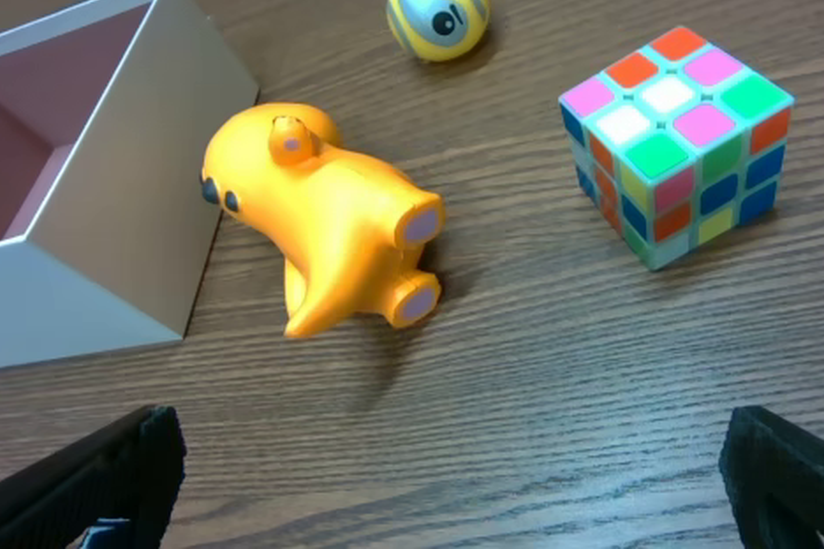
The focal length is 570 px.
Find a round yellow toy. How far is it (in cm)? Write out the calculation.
Pixel: (439, 11)
Endpoints: (388, 7), (488, 7)
Size in pixels = 488 - 388 = 100 px
Real size ≈ 5.5 cm
Depth = focal length · real size / size in pixels = 570 · 5.5 / 100 = 31.4 cm
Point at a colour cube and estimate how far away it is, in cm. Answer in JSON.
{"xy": [678, 117], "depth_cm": 18.9}
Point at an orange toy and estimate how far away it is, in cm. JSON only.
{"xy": [337, 206], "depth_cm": 21.4}
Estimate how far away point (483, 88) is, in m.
0.32
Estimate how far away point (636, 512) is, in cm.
17.7
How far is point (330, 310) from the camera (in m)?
0.21
